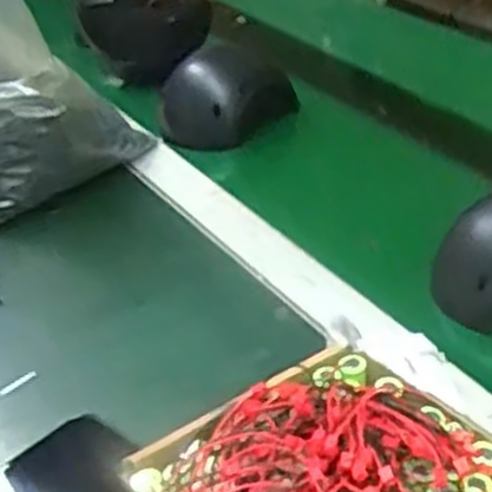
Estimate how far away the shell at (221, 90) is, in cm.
82.7
